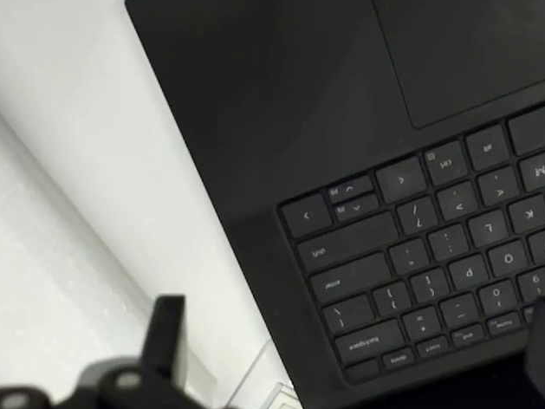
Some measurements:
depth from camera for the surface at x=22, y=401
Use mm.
Somewhere near 102 millimetres.

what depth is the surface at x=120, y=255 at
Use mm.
Depth: 308 millimetres.

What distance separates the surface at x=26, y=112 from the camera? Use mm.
I'd estimate 284 millimetres.

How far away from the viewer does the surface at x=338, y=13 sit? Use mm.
Close to 271 millimetres.

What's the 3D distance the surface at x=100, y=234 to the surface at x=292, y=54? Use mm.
It's about 124 millimetres.

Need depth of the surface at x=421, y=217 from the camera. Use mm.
Looks like 299 millimetres.

